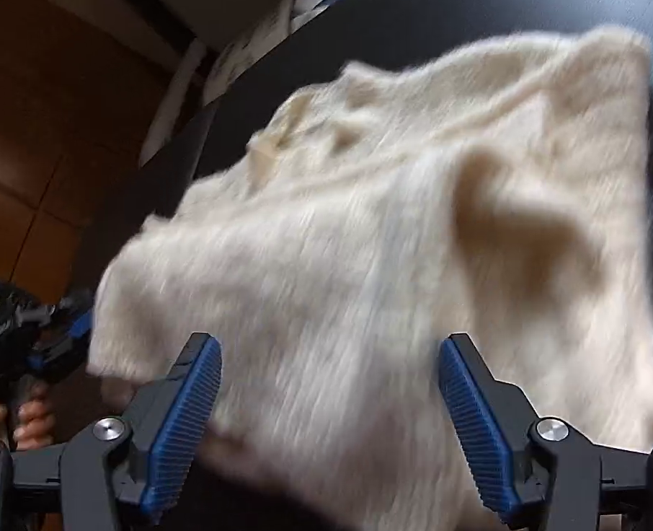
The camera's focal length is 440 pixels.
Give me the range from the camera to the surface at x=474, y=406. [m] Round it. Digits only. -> 0.09
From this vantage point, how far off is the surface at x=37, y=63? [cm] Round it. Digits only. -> 125
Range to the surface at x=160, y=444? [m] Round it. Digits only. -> 0.08
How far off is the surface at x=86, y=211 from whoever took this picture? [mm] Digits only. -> 1361
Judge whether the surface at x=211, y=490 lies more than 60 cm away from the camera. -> no
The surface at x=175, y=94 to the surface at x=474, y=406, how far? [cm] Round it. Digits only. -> 120
